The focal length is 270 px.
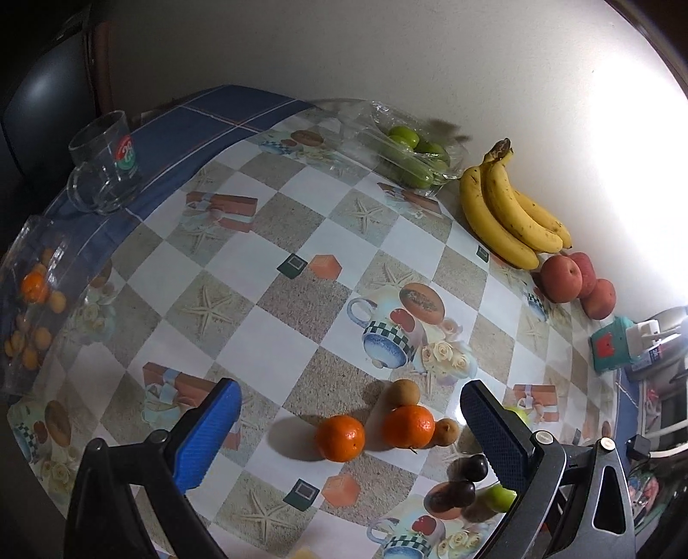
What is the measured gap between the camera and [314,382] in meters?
0.210

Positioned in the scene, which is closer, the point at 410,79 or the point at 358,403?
the point at 358,403

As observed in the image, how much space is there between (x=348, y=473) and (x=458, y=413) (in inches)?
4.67

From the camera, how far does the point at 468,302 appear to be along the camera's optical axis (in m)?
0.280

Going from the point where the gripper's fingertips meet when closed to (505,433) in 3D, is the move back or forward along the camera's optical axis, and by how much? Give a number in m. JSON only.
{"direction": "back", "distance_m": 0.061}

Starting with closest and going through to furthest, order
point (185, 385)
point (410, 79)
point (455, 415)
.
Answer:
point (185, 385), point (455, 415), point (410, 79)

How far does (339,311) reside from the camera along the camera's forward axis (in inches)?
9.49

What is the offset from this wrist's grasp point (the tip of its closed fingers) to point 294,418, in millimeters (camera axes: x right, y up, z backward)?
(-43, -57, -63)

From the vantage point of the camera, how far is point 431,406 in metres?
0.223

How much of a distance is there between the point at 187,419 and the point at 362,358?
171 mm

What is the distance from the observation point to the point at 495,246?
319mm

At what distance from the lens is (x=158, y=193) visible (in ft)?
0.815

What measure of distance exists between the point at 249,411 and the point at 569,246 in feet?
1.625

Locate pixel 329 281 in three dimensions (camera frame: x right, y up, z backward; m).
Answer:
(-0.018, 0.020, -0.251)

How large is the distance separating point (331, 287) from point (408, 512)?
0.733 feet

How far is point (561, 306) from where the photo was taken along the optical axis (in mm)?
331

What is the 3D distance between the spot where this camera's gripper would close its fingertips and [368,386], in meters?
0.097

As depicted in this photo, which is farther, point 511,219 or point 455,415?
point 511,219

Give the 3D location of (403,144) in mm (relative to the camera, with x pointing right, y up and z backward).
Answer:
(85, 243, -348)

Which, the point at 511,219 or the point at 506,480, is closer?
the point at 506,480

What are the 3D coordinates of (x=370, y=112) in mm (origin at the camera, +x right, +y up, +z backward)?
(36, 312, -352)

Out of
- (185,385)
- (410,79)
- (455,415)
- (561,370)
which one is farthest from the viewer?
(410,79)

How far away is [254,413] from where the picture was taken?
7.37 inches

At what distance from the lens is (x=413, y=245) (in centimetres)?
29.3

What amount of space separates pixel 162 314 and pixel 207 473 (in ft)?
0.473

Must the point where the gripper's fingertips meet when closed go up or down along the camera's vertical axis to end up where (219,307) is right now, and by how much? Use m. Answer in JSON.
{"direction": "up", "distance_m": 0.030}

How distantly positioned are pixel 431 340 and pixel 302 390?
131mm
